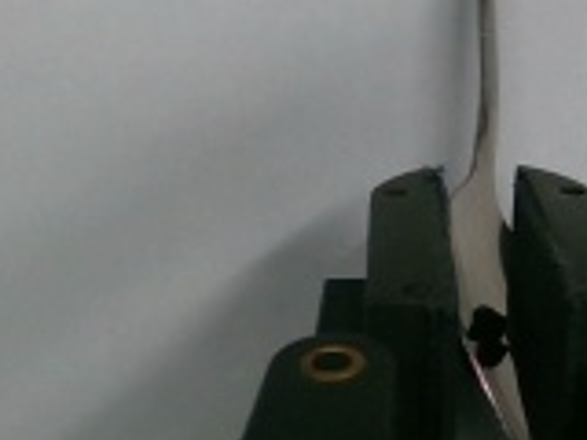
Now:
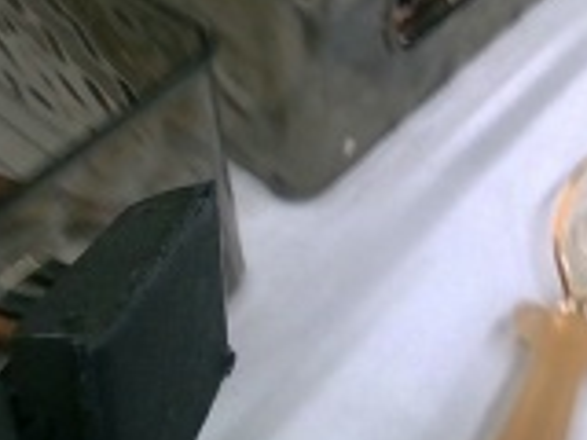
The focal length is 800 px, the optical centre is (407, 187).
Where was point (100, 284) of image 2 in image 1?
on the gripper
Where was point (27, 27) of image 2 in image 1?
out of view
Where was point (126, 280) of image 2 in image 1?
on the gripper
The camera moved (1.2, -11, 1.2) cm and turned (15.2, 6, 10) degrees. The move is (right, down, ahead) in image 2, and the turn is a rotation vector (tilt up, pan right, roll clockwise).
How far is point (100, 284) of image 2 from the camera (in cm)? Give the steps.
In image 1: it moves with the camera, so can't triangulate
Depth by eye ≈ 7.6 cm
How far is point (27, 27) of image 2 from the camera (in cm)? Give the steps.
In image 1: out of view, so can't triangulate
Depth by eye ≈ 19.5 cm
